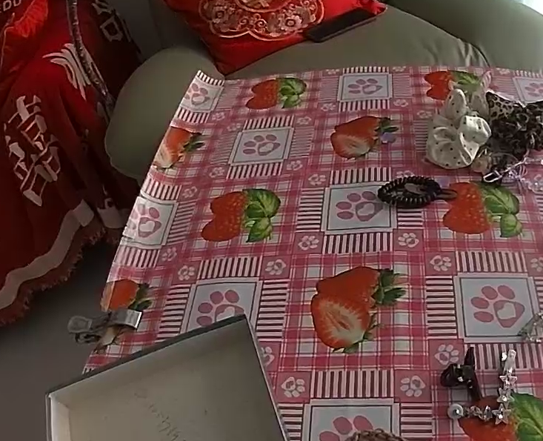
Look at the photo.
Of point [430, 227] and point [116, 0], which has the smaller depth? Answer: point [430, 227]
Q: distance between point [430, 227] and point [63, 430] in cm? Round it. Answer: 40
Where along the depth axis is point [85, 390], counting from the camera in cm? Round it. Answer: 38
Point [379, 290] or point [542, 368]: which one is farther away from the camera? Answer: point [379, 290]
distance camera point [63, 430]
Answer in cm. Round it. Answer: 36
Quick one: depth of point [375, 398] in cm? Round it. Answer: 33
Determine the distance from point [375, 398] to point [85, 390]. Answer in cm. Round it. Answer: 26
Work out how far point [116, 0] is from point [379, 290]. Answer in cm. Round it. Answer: 156
